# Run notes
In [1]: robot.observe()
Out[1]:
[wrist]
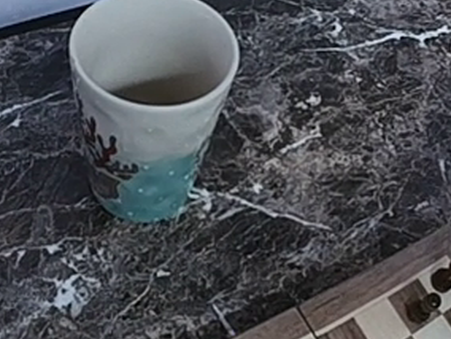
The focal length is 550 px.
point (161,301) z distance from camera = 0.351 metres
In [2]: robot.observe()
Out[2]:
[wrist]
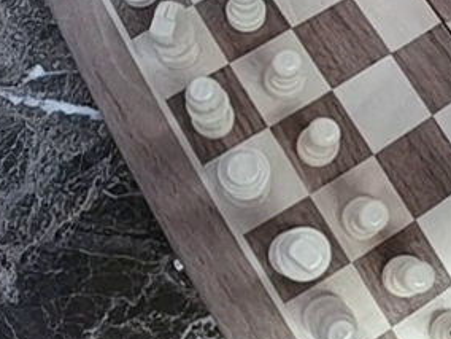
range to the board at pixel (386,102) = 0.210 metres
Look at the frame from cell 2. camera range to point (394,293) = 0.199 metres
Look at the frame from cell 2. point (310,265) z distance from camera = 0.193 metres
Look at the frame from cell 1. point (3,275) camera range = 0.340 metres
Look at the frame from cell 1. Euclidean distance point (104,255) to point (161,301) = 0.050 metres
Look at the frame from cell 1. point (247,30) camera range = 0.508 metres
